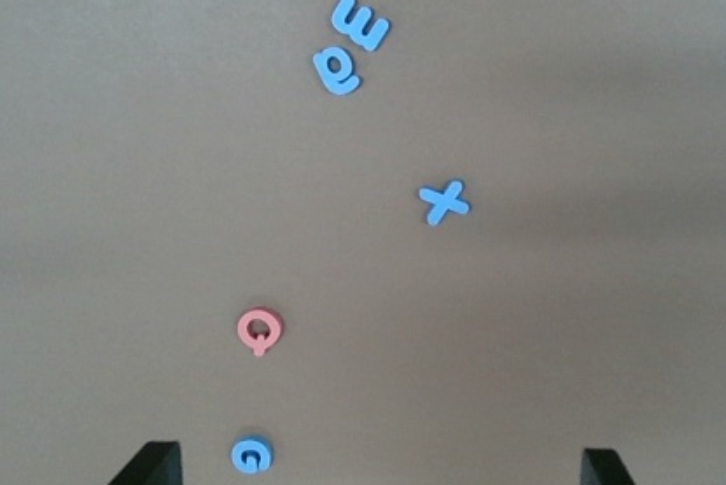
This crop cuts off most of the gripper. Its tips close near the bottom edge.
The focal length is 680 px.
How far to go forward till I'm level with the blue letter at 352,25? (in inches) 12.5 in
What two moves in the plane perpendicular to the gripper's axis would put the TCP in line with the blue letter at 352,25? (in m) Left 0.040 m / up 0.172 m
